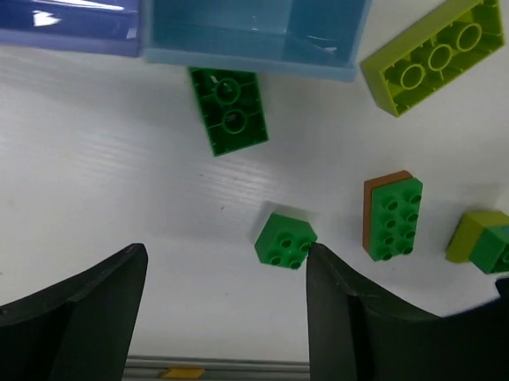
If a robot wrongly reported which side of the green lego at column 461, row 32 the green brick at column 284, row 241 is on, what did it report, left or right?
Right.
Reading this photo right to left, which comes first, the green lego at column 461, row 32 or the green brick at column 284, row 241?
The green lego.
With +z pointing forward from the camera, does the yellow-green lego at column 472, row 223 have the greater z coordinate compared with the green lego at column 461, row 32?
Yes.
In the unaltered camera image, is the yellow-green lego at column 472, row 223 to the right or left of the gripper?
Right.
Treated as a south-up map, would the green lego at column 461, row 32 lie to the south of the yellow-green lego at column 472, row 223?
Yes.
To tow the yellow-green lego at column 472, row 223 closer to the centre of the photo, which side of it should the rope be tied to, right or left?
Left.
